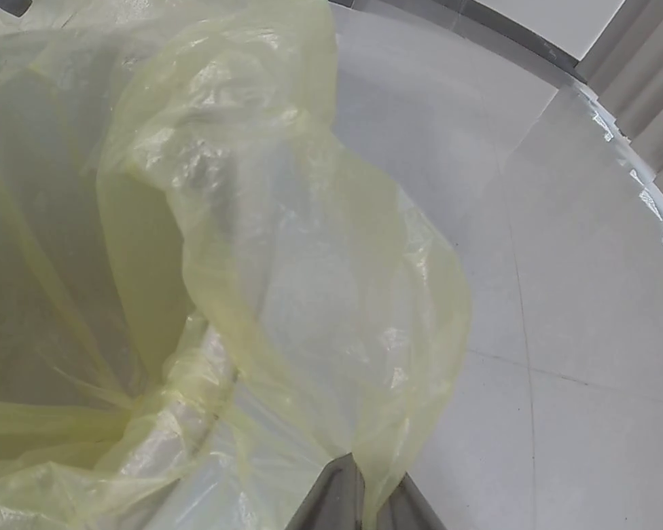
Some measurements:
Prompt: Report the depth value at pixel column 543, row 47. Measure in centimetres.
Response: around 148.8 centimetres

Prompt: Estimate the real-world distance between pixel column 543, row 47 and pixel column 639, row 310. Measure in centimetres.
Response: around 164.8 centimetres

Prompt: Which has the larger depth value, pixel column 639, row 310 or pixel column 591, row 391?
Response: pixel column 639, row 310

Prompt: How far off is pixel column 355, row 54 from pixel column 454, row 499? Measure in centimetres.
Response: around 87.7 centimetres

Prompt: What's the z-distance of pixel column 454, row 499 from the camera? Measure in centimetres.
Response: around 28.1 centimetres

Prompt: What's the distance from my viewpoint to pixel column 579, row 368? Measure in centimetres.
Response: around 40.9 centimetres

